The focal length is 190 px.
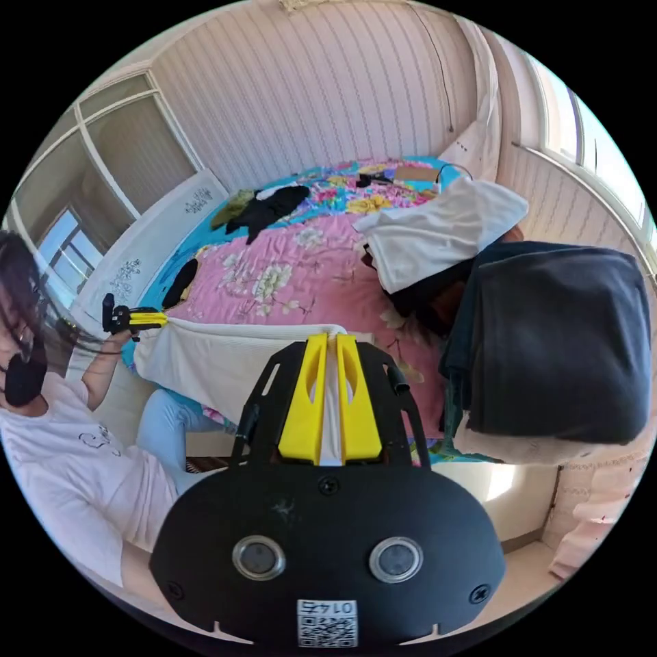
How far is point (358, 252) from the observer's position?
0.57m

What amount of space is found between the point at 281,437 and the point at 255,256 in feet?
2.70

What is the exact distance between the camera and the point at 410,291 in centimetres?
31.0

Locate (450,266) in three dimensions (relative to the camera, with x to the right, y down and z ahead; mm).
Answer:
(201, -118, 273)

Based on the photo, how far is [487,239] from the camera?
0.721 feet

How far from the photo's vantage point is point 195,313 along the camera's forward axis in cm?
66.6

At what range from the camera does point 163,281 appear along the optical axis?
100.8 centimetres

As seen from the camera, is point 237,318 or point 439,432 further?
point 237,318

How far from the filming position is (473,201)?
0.23 metres

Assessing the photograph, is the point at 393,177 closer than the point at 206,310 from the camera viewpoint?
No

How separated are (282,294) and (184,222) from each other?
4.977 ft

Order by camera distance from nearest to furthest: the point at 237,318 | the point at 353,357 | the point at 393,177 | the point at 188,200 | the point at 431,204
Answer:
1. the point at 353,357
2. the point at 431,204
3. the point at 237,318
4. the point at 393,177
5. the point at 188,200

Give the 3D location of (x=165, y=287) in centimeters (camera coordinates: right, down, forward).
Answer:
(-107.2, -32.2, 94.9)

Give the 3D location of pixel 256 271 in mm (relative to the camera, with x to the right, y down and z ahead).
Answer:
(-289, -253, 685)

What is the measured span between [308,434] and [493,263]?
28.6 cm

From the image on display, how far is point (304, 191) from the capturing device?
0.95m

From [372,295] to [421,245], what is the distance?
20.9cm

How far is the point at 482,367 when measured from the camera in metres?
0.15

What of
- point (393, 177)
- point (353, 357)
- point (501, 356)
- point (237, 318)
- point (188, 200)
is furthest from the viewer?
point (188, 200)

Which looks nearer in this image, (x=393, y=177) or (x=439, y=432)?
(x=439, y=432)

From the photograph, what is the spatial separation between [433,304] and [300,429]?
31.3cm

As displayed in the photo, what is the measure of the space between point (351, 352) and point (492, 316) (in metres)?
0.18

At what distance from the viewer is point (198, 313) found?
661 millimetres
